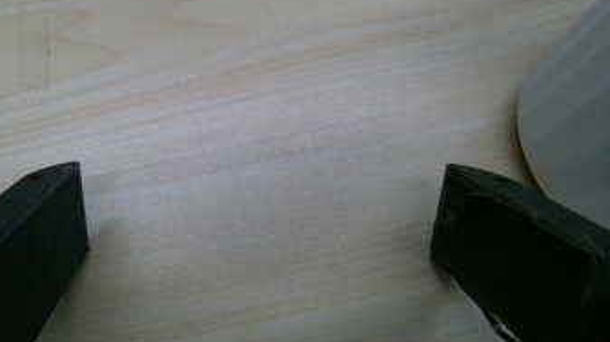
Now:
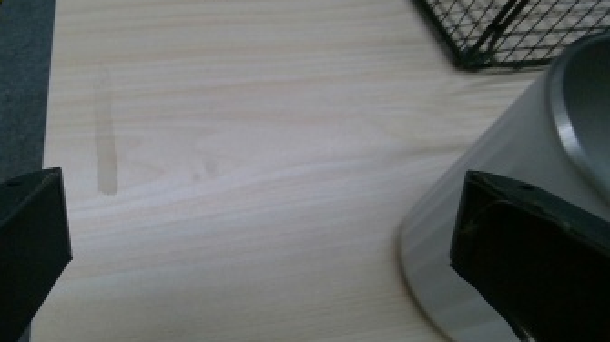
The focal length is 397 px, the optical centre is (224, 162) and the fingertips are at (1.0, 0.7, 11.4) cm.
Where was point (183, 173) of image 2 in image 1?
[152, 53]
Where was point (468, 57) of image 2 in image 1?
out of view
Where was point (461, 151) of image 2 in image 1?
out of view
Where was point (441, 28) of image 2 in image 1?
out of view
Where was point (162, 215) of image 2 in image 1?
[122, 113]
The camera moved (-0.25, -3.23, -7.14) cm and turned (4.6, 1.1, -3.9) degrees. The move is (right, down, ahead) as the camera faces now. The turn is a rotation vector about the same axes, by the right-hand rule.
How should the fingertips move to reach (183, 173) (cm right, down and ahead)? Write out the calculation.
Match in image 1: (152, 53)
Lens distortion: small
With the camera's turn undone = (152, 53) rotated by (-4.6, -1.1, 3.9) degrees = (152, 81)
Disparity in y = 81 - 173 = -92 px
Pixels from centre = 81 - 162 = -81 px
Depth = (focal length * move down - pixels from centre * move ahead) / disparity = (397 * (-3.23) - (-81) * (-7.14)) / (-92) = (-1282.31 - 578.34) / (-92) = -1860.65 / (-92) = 20.2 cm
Right of the camera = (x - centre x) * depth / focal length = (183 - 224) * 20.2 / 397 = -2.1 cm
Down from the camera = (y - centre y) * depth / focal length = (173 - 162) * 20.2 / 397 = 0.6 cm
Offset = (right, down, depth) - fingertips = (-2.1, 0.6, 20.2) - (1.0, 0.7, 11.4) = (-3.1, -0.1, 8.8) cm
Between the fingers? no
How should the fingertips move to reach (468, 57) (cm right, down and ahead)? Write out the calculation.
Match in image 1: out of view, so can't triangulate
Depth by eye: about 24.2 cm
Right of the camera: about 15.1 cm
Down from the camera: about -6.5 cm
Offset = (right, down, depth) - fingertips = (15.1, -6.5, 24.2) - (1.0, 0.7, 11.4) = (14.1, -7.2, 12.8) cm
Between the fingers? no
